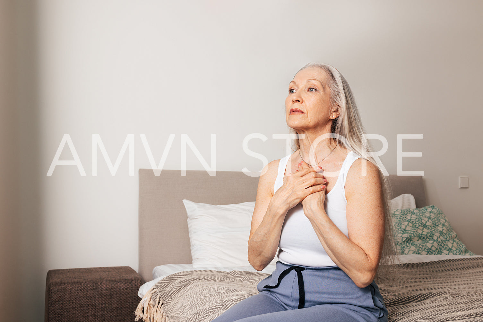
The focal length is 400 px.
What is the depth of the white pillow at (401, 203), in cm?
301.6
